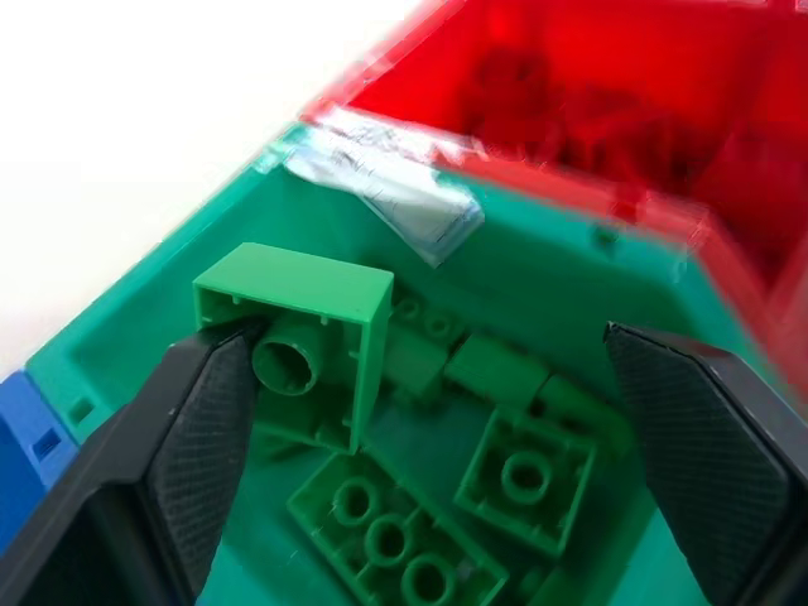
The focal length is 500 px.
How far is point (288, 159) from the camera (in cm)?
16.9
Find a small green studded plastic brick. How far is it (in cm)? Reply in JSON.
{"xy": [525, 480], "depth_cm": 14.1}
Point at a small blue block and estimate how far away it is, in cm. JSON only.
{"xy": [38, 448], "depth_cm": 12.3}
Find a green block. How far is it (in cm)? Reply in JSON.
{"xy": [318, 356], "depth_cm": 9.5}
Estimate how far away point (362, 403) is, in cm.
10.2
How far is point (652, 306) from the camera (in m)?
0.117
